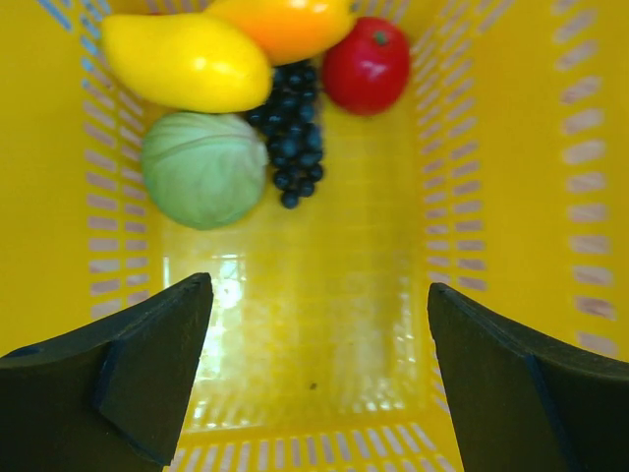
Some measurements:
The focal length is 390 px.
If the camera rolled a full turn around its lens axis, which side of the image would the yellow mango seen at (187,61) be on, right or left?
Left.
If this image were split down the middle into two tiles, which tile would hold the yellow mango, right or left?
Left.
